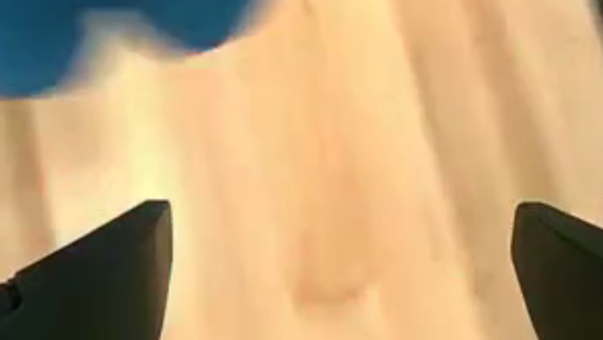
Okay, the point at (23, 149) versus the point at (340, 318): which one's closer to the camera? the point at (23, 149)
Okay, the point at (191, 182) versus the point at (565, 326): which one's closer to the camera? the point at (565, 326)
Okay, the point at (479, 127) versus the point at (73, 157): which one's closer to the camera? the point at (73, 157)
